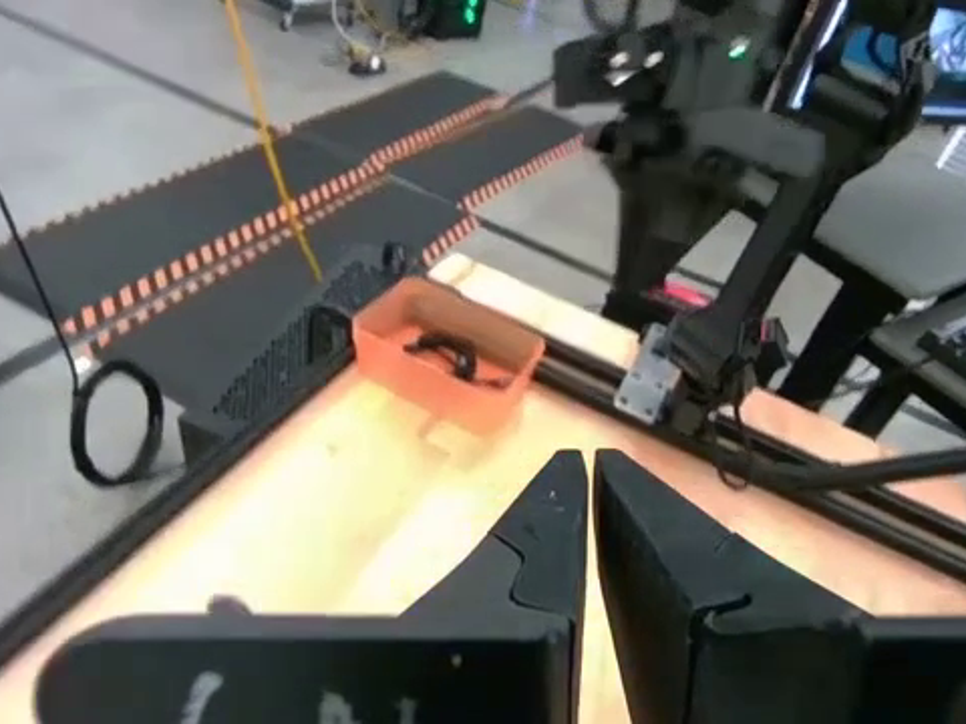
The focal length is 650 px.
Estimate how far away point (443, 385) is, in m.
0.676
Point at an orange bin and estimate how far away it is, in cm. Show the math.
Position in the image: (423, 308)
Edges: (415, 403), (466, 300)
Size in pixels = sqrt((466 - 415)^2 + (403 - 300)^2) = 115 px
Real size: about 13.4 cm
Distance from the camera = focal length * real size / size in pixels = 650 * 13.4 / 115 = 75.7 cm
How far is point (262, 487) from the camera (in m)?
0.585
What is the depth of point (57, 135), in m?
2.474
